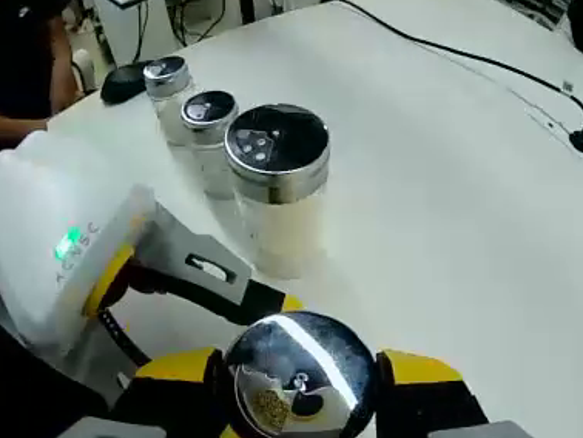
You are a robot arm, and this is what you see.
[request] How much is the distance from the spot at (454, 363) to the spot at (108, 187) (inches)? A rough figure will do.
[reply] 9
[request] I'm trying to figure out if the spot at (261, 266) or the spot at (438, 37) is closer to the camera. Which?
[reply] spot at (261, 266)
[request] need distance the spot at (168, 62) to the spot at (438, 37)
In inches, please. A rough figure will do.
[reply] 19
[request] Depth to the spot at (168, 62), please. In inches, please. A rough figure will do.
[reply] 11
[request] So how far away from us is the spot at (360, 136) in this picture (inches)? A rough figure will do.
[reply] 13
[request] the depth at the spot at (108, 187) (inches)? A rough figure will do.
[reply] 3
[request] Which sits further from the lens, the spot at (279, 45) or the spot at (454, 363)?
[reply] spot at (279, 45)
